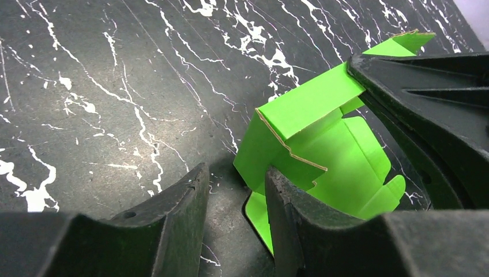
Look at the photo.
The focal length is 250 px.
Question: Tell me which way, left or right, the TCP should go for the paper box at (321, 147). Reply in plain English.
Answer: Right for the paper box.

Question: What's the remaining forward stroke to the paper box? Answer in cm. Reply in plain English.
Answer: 6.4 cm ahead.

